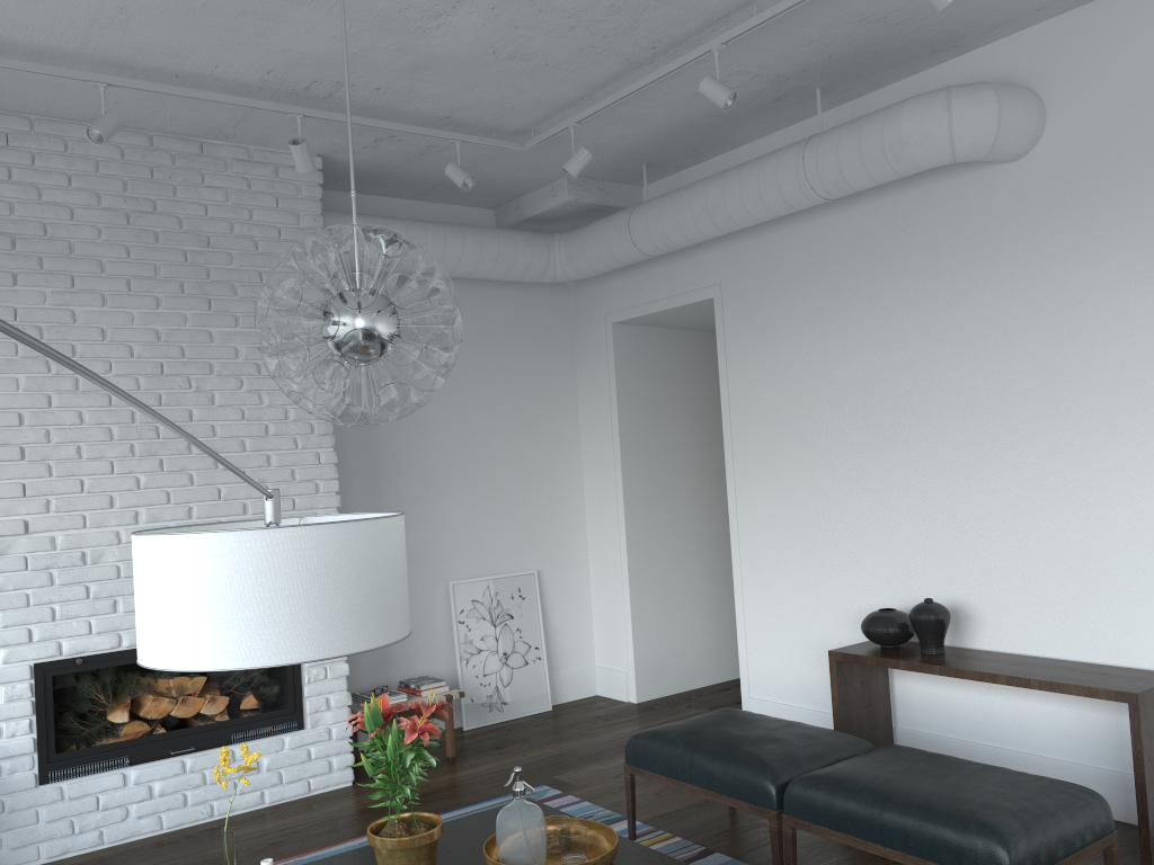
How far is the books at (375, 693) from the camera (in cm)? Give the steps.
Opposite edges: (351, 696), (406, 694)
True span ≈ 29.7 cm
Span in the image = √((406 - 351)² + (696 - 694)²) = 55 px
Focal length ≈ 1000 px
Distance from the camera = focal length · true span / span in the image = 1000 · 29.7 / 55 = 540.0 cm
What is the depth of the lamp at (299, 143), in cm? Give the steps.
Opposite edges: (295, 116), (310, 172)
True span ≈ 25.5 cm
Span in the image = √((310 - 295)² + (172 - 116)²) = 58 px
Distance from the camera = focal length · true span / span in the image = 1000 · 25.5 / 58 = 439.7 cm
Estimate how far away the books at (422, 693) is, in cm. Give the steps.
Opposite edges: (398, 691), (450, 689)
True span ≈ 29.1 cm
Span in the image = √((450 - 398)² + (691 - 689)²) = 52 px
Distance from the camera = focal length · true span / span in the image = 1000 · 29.1 / 52 = 559.6 cm
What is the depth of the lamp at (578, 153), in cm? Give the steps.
Opposite edges: (579, 122), (569, 177)
True span ≈ 26.2 cm
Span in the image = √((579 - 569)² + (177 - 122)²) = 56 px
Distance from the camera = focal length · true span / span in the image = 1000 · 26.2 / 56 = 467.9 cm
